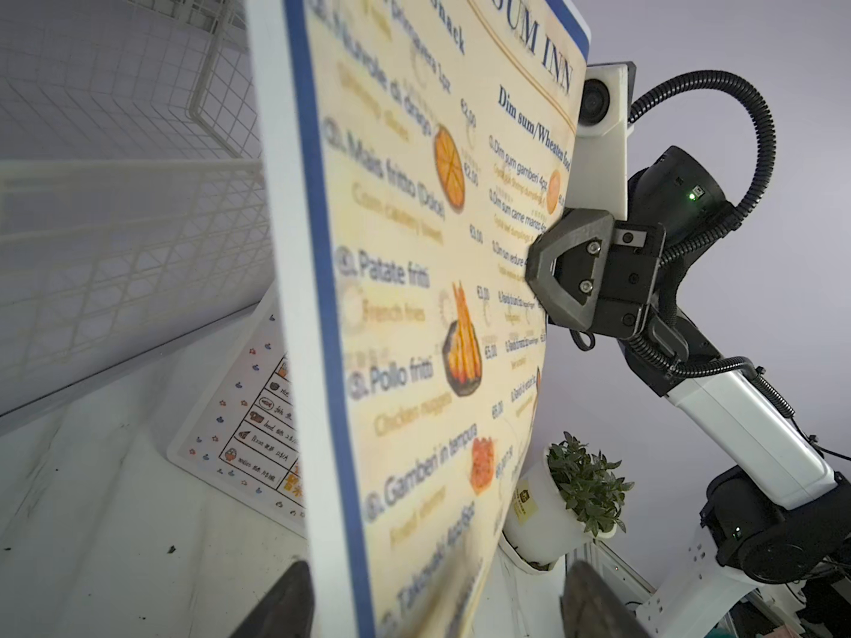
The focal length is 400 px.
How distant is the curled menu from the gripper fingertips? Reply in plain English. Measured from the fingertips, the curled menu is 10.1 cm away.
